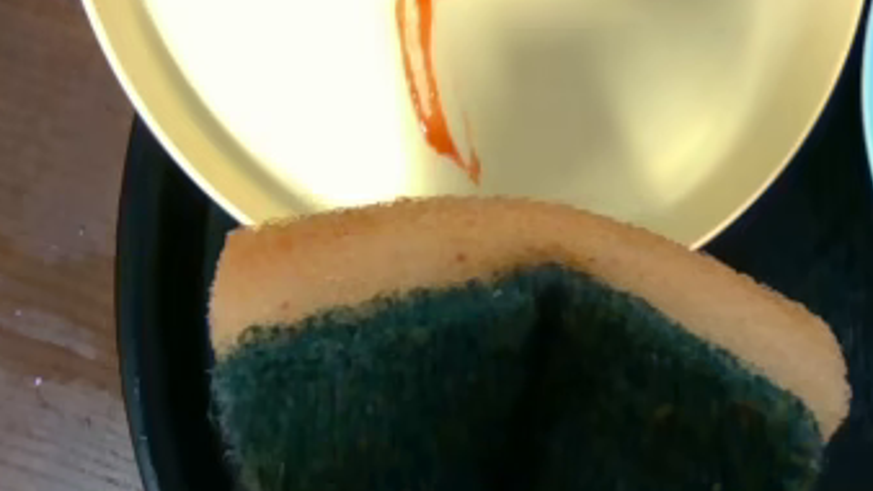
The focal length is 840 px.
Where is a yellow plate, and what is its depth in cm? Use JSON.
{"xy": [652, 1], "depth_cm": 20.7}
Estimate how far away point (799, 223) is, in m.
0.225
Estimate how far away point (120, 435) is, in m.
0.219
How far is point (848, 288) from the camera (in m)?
0.227
